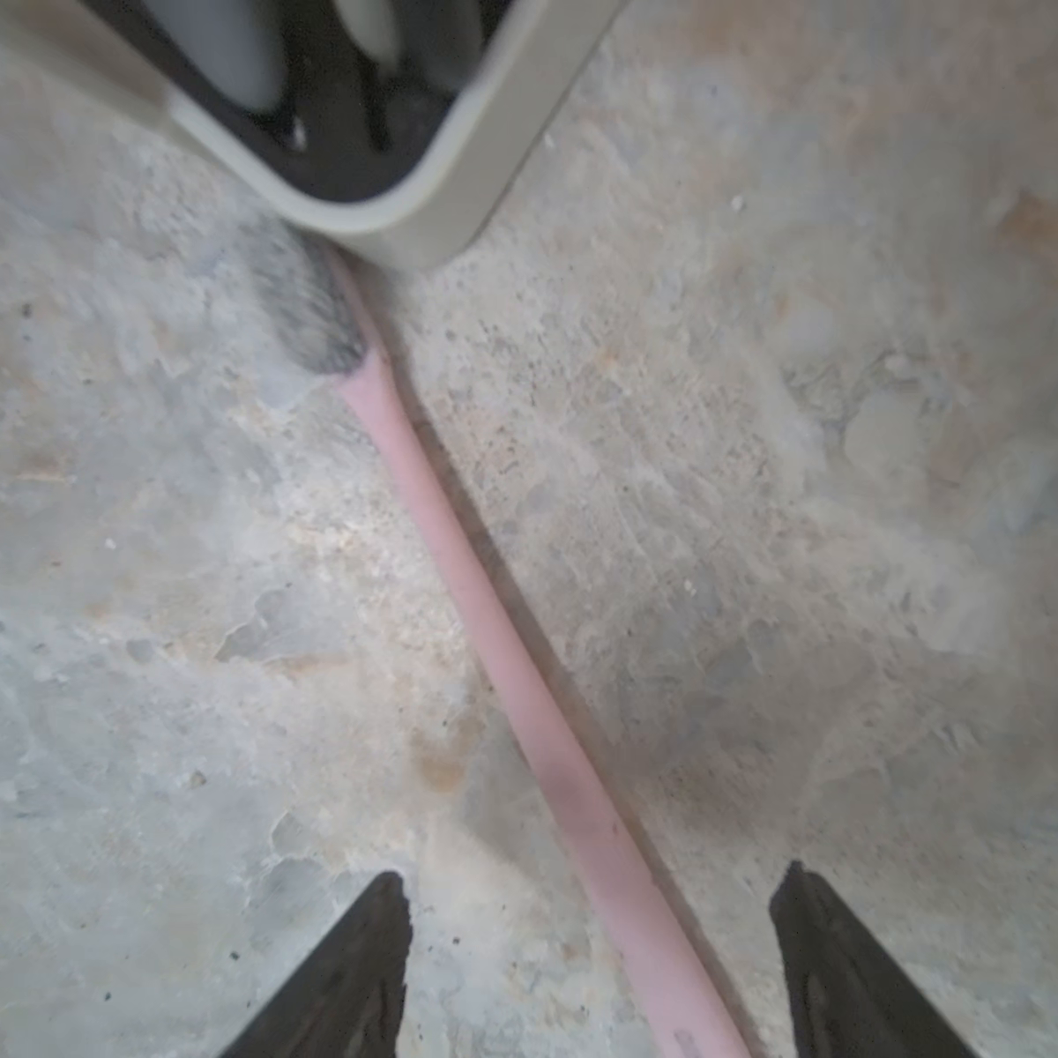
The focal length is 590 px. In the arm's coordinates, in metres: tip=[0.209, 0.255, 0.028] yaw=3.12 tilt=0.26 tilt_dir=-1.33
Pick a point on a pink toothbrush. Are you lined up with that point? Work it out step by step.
Pink toothbrush: pixel (508, 661)
Where the gripper would land: (604, 821)
Error right in the picture ≈ -0.019 m
Error up in the picture ≈ 0.030 m
Picture right, in the arm's axes = (cos(yaw), sin(yaw)) = (cos(3.12), sin(3.12)) = (-1.000, 0.022)
Picture up, in the arm's axes = (-sin(yaw), cos(yaw)) = (-0.022, -1.000)
Move = error right · picture right + error up · picture up = -0.019 · (-1.000, 0.022) + 0.030 · (-0.022, -1.000) = (0.018, -0.030) m
Goal = tip + move = (0.209, 0.255) + (0.018, -0.030) = (0.227, 0.225) m
Length of the move = √(0.018² + (-0.030)²) = 0.035 m
Lined up (within 0.02 m)? 0.035 ≥ 0.02, so no
